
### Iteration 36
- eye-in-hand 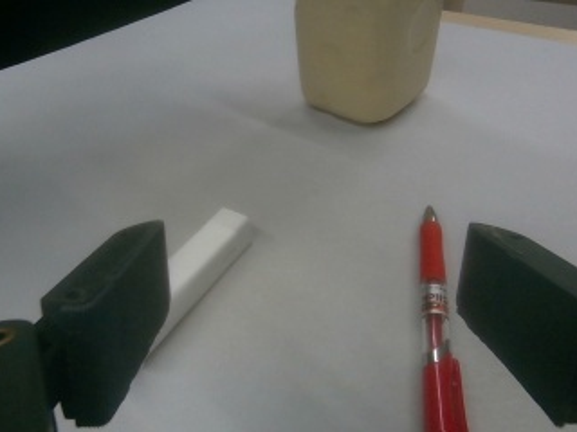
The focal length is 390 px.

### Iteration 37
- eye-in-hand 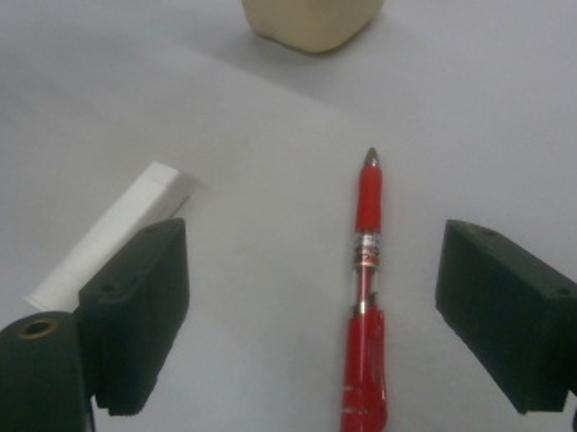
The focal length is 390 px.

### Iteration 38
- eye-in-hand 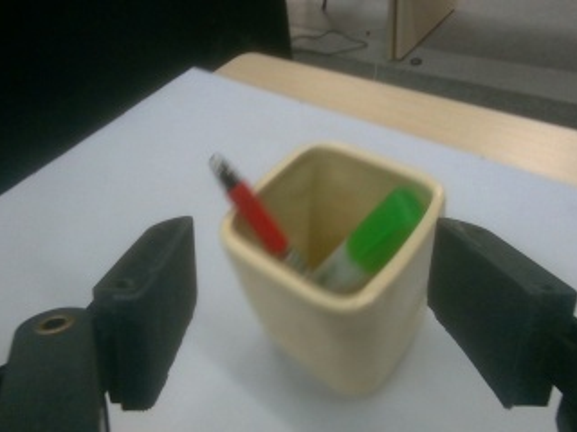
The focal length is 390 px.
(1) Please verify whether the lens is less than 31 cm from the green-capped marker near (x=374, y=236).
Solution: Yes
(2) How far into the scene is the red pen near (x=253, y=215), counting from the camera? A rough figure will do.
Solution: 18 cm
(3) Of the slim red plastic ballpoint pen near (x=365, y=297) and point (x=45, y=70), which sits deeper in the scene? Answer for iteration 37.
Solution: Point (x=45, y=70)
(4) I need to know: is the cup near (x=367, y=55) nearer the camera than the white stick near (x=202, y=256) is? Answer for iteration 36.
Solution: No
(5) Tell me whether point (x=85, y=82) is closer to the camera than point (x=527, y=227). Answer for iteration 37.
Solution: No
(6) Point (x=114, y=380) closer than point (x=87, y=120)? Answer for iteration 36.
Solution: Yes
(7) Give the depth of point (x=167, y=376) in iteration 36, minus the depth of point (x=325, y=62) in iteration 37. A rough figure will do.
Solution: -10 cm
